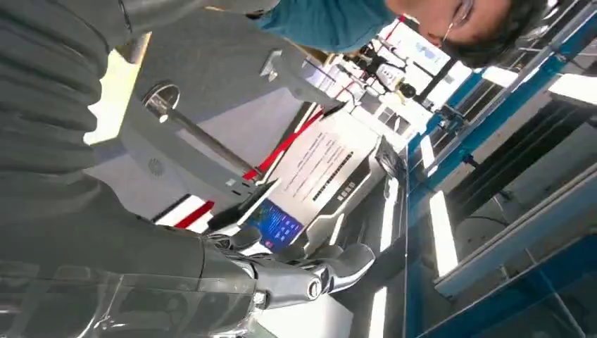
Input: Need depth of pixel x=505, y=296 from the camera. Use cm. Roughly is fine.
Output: 193 cm
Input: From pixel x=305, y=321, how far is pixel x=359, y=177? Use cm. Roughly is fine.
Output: 365 cm
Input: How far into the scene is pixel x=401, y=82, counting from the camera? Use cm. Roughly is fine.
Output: 388 cm
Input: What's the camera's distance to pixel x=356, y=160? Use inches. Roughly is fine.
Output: 257 in
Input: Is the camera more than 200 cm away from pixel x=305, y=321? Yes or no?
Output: Yes
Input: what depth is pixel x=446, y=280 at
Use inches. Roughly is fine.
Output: 94 in
